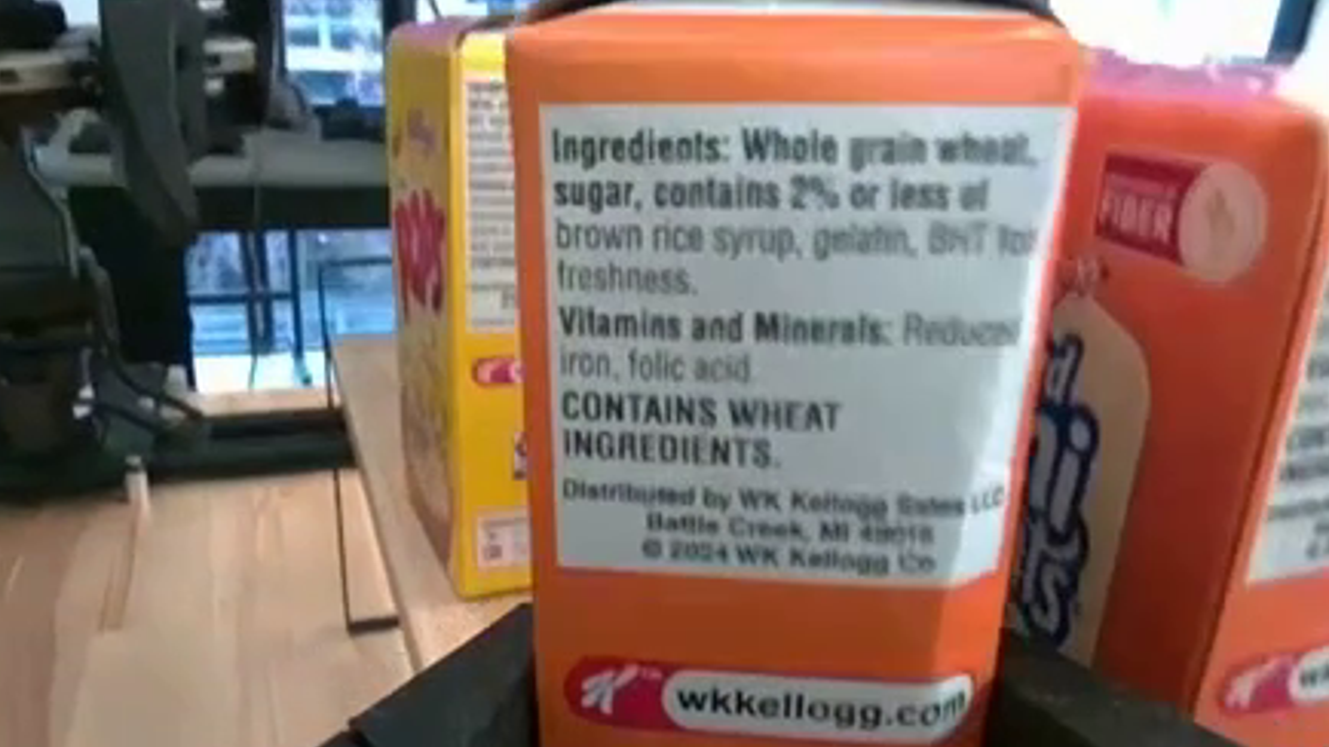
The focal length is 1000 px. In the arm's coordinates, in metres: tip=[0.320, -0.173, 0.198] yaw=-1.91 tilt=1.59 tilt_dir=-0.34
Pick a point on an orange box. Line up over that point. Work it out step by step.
Orange box: pixel (797, 179)
Spot straight below the gripper: below the image
Offset right in the image ≈ -0.005 m
Offset up in the image ≈ -0.025 m, after correcting for the viewing angle (in raw pixels, the point is above the landing spot)
Image right, in the arm's axes = (cos(yaw), sin(yaw)) = (cos(-1.91), sin(-1.91)) = (-0.333, -0.943)
Image up, in the arm's axes = (-sin(yaw), cos(yaw)) = (0.943, -0.333)
Move = offset right × image right + offset up × image up = -0.005 × (-0.333, -0.943) + (-0.025) × (0.943, -0.333) = (-0.022, 0.013) m
Target = tip + move = (0.320, -0.173) + (-0.022, 0.013) = (0.298, -0.160) m
Distance to move = √((-0.022)² + 0.013²) = 0.026 m
Already lined up (within 0.02 m)? 0.026 ≥ 0.02, so no
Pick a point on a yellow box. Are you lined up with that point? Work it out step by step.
Yellow box: pixel (448, 157)
Spot straight below the gripper: below the image
Offset right in the image ≈ -0.055 m
Offset up in the image ≈ 0.108 m
Image right, in the arm's axes = (cos(yaw), sin(yaw)) = (cos(-1.91), sin(-1.91)) = (-0.333, -0.943)
Image up, in the arm's axes = (-sin(yaw), cos(yaw)) = (0.943, -0.333)
Move = offset right × image right + offset up × image up = -0.055 × (-0.333, -0.943) + 0.108 × (0.943, -0.333) = (0.120, 0.016) m
Target = tip + move = (0.320, -0.173) + (0.120, 0.016) = (0.440, -0.157) m
Distance to move = √(0.120² + 0.016²) = 0.121 m
Lined up (within 0.02 m)? 0.121 ≥ 0.02, so no
